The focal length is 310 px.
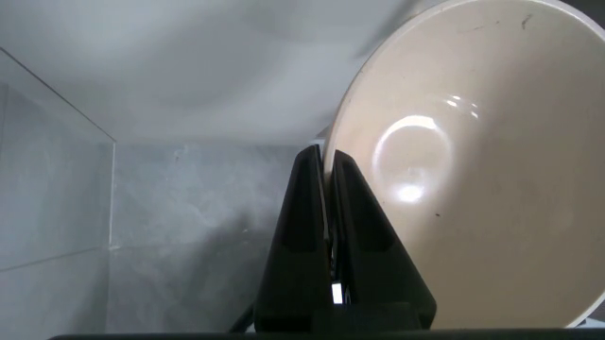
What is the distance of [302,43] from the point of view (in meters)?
0.322

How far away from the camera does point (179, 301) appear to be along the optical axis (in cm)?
73.5

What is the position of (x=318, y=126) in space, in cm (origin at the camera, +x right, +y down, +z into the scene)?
(3.3, -9.8, 61.7)

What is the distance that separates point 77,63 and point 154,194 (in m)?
0.460

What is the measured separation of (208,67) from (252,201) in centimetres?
50.0

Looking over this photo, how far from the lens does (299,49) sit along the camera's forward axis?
332 mm

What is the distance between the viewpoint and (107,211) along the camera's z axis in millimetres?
697

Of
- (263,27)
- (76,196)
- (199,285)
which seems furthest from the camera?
(199,285)

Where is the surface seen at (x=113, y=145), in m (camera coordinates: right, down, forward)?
(-0.445, -0.069, 0.724)

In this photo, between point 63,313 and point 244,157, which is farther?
point 244,157

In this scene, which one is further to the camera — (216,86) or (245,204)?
(245,204)

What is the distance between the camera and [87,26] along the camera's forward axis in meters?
0.272

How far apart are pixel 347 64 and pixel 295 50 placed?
7.4cm

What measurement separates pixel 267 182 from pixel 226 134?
227 mm

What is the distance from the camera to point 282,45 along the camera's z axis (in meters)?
0.321

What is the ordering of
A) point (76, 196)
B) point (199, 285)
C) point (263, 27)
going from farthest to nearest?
1. point (199, 285)
2. point (76, 196)
3. point (263, 27)

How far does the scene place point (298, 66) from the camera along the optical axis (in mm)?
369

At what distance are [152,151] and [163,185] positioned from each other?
0.088 metres

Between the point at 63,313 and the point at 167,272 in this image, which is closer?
the point at 63,313

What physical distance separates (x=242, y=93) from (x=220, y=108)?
0.071 metres

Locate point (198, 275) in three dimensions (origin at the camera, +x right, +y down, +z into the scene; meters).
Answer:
(-0.253, 0.247, 0.755)

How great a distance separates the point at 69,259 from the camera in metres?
0.551

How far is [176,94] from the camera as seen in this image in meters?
0.427
